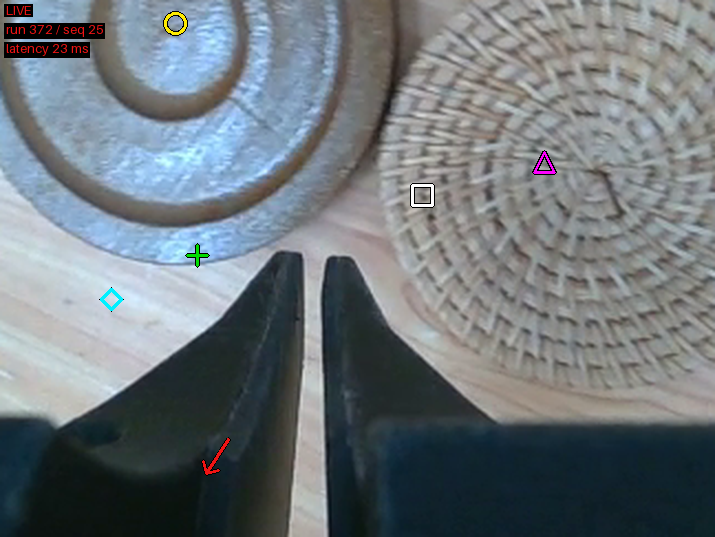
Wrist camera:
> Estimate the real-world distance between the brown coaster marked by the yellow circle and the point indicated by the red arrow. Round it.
16 cm
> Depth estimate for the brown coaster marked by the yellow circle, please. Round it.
20 cm
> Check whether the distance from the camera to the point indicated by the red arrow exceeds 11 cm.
no
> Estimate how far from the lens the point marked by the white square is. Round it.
20 cm
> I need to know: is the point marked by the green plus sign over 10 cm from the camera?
yes
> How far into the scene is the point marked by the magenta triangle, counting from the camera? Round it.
19 cm
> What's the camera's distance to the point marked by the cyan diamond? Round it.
23 cm
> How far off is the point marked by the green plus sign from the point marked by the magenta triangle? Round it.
8 cm
